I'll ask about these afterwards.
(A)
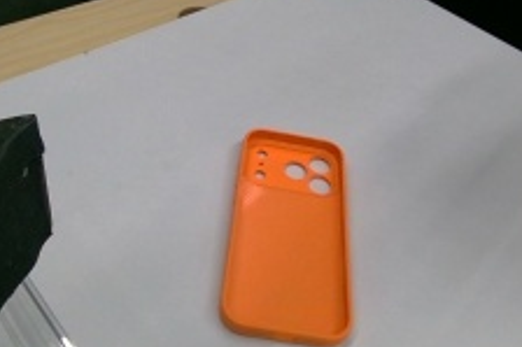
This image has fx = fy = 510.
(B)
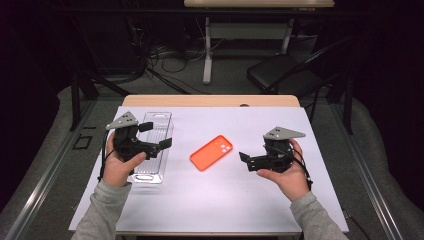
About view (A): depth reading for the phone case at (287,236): 32.8 centimeters
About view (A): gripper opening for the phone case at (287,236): 7.9 centimeters
